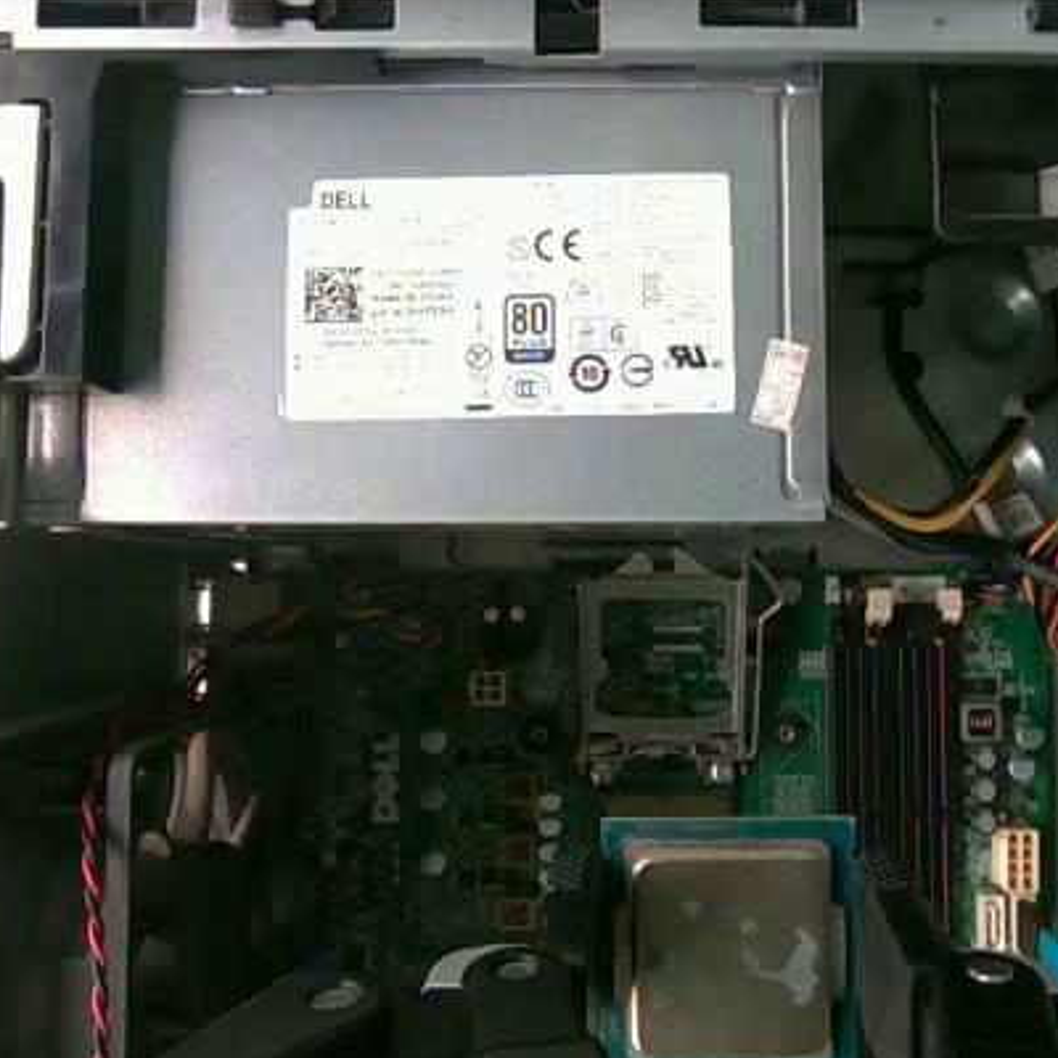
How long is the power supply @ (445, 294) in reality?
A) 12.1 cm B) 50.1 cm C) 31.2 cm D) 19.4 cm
A
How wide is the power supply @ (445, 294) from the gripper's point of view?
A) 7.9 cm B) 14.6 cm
A
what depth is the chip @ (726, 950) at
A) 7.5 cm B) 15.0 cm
B
